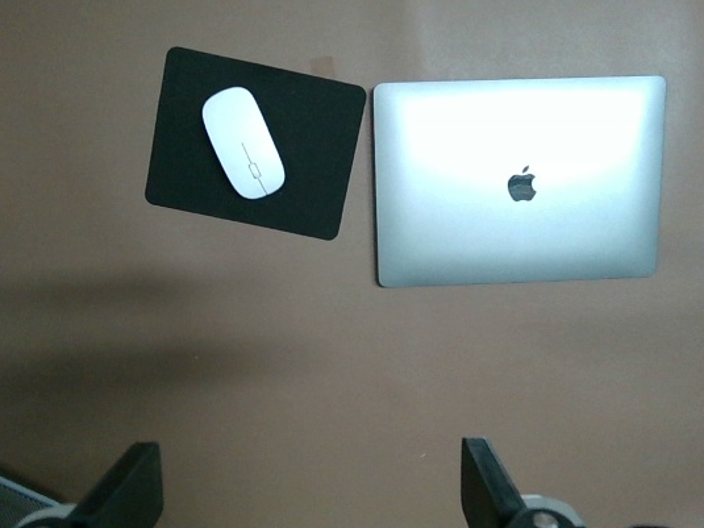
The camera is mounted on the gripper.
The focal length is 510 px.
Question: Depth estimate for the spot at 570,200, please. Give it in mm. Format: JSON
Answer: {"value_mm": 537}

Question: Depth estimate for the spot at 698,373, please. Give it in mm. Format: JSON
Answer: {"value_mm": 580}

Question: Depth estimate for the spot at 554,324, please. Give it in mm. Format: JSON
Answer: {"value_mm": 566}

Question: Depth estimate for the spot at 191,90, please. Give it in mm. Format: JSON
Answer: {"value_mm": 514}

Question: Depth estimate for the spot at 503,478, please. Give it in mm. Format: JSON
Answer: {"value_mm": 125}

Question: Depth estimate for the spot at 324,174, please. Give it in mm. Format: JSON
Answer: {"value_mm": 532}

